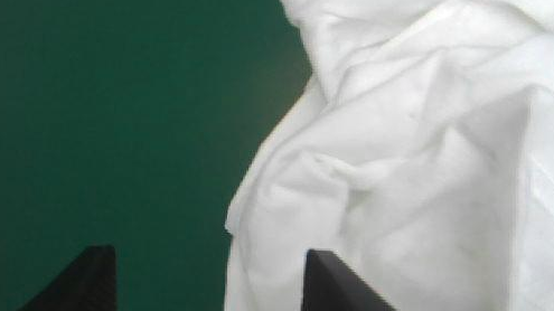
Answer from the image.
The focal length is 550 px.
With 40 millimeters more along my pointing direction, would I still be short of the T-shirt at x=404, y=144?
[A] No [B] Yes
B
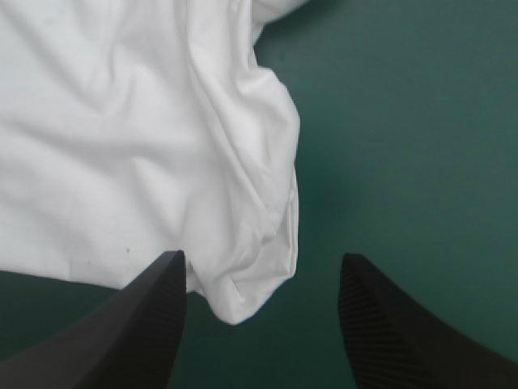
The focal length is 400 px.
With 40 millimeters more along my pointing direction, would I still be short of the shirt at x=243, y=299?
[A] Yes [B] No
A
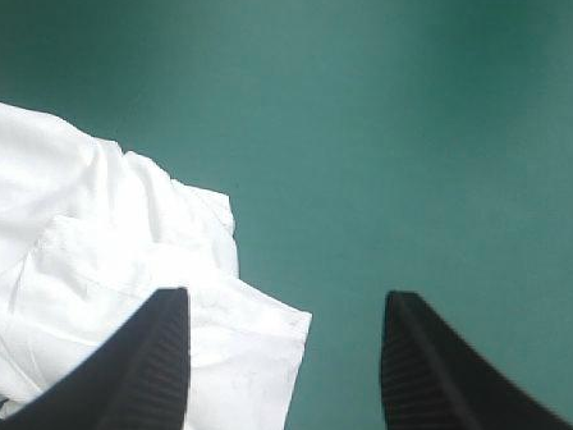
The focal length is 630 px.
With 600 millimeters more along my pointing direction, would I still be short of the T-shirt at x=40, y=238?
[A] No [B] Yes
A
